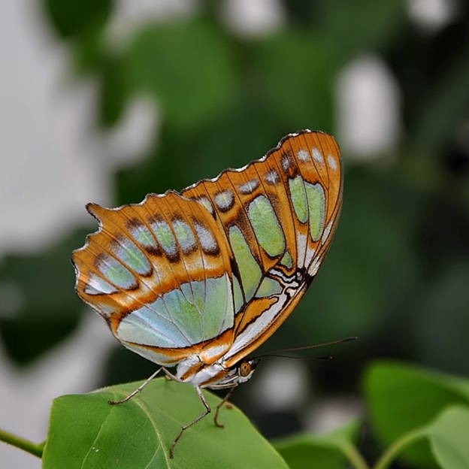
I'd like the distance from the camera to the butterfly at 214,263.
253 millimeters
